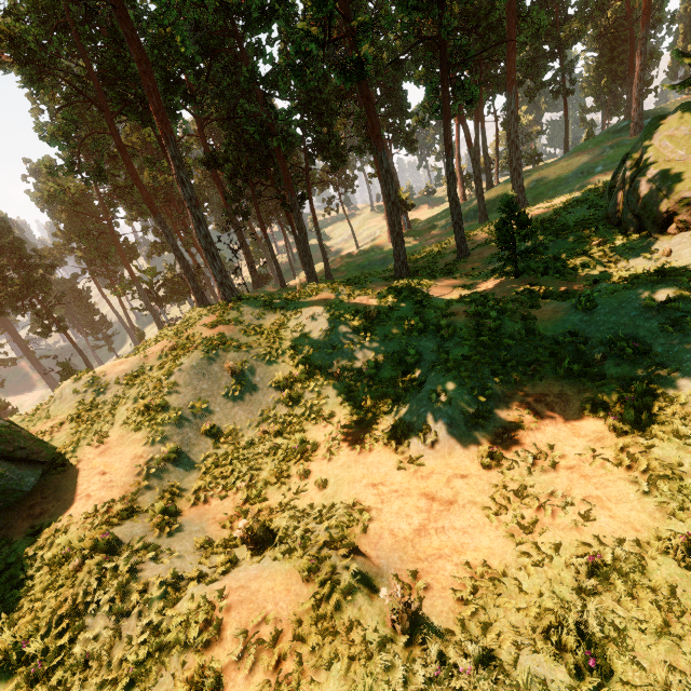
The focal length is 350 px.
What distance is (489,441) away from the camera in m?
8.40

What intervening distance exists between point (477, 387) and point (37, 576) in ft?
38.0

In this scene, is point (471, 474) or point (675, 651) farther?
point (471, 474)

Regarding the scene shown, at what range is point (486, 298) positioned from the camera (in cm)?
1391

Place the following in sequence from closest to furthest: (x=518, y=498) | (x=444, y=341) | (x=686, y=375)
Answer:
(x=518, y=498) → (x=686, y=375) → (x=444, y=341)

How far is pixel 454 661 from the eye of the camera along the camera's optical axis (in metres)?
4.49

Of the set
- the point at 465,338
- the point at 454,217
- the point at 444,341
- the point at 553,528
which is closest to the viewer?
the point at 553,528

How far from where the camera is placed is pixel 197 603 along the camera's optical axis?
6.14 metres

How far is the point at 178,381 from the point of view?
44.8ft

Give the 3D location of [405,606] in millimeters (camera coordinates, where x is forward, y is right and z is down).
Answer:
(5539, 961, 4180)

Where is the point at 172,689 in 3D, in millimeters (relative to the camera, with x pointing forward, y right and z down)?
(5387, -2702, 5361)

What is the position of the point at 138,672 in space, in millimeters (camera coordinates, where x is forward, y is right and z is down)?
(5641, -3376, 5332)

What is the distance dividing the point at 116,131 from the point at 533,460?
31.5 meters

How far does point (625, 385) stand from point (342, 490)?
287 inches

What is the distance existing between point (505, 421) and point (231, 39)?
31.1 meters

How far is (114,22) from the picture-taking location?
22.9m

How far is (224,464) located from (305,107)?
34.3 metres

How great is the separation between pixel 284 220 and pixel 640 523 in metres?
69.3

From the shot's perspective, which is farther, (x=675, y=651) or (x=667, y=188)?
(x=667, y=188)

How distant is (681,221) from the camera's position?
38.1ft

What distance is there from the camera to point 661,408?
7348 mm

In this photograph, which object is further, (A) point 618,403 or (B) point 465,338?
(B) point 465,338

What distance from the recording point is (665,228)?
12156 mm
